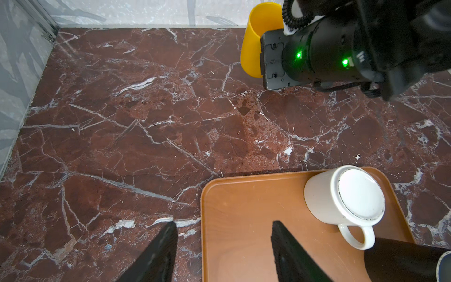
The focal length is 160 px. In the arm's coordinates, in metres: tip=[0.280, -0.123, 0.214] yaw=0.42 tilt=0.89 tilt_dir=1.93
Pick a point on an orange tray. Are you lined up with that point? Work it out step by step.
Orange tray: pixel (243, 203)
Going straight down, the gripper lands at: (213, 221)
Error right in the image ≈ 0.055 m
Error up in the image ≈ 0.029 m
Image right, in the arm's axes = (cos(yaw), sin(yaw)) = (cos(0.42), sin(0.42)) = (0.913, 0.408)
Image up, in the arm's axes = (-sin(yaw), cos(yaw)) = (-0.408, 0.913)
Move = error right · image right + error up · image up = 0.055 · (0.913, 0.408) + 0.029 · (-0.408, 0.913) = (0.038, 0.049) m
New position = tip + move = (0.280, -0.123) + (0.038, 0.049) = (0.318, -0.074) m
Length of the move = √(0.038² + 0.049²) = 0.062 m
Lined up (within 0.02 m)? 0.062 ≥ 0.02, so no
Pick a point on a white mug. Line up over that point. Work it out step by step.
White mug: pixel (345, 200)
Going straight down, the gripper lands at: (213, 221)
Error right in the image ≈ 0.189 m
Error up in the image ≈ 0.027 m
Image right, in the arm's axes = (cos(yaw), sin(yaw)) = (cos(0.42), sin(0.42)) = (0.913, 0.408)
Image up, in the arm's axes = (-sin(yaw), cos(yaw)) = (-0.408, 0.913)
Move = error right · image right + error up · image up = 0.189 · (0.913, 0.408) + 0.027 · (-0.408, 0.913) = (0.162, 0.102) m
New position = tip + move = (0.280, -0.123) + (0.162, 0.102) = (0.442, -0.021) m
Length of the move = √(0.162² + 0.102²) = 0.191 m
Already lined up (within 0.02 m)? 0.191 ≥ 0.02, so no
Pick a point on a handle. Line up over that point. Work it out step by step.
Handle: pixel (368, 233)
Going straight down, the gripper lands at: (213, 221)
Error right in the image ≈ 0.222 m
Error up in the image ≈ -0.014 m
Image right, in the arm's axes = (cos(yaw), sin(yaw)) = (cos(0.42), sin(0.42)) = (0.913, 0.408)
Image up, in the arm's axes = (-sin(yaw), cos(yaw)) = (-0.408, 0.913)
Move = error right · image right + error up · image up = 0.222 · (0.913, 0.408) + (-0.014) · (-0.408, 0.913) = (0.208, 0.078) m
New position = tip + move = (0.280, -0.123) + (0.208, 0.078) = (0.488, -0.045) m
Length of the move = √(0.208² + 0.078²) = 0.222 m
Already lined up (within 0.02 m)? 0.222 ≥ 0.02, so no
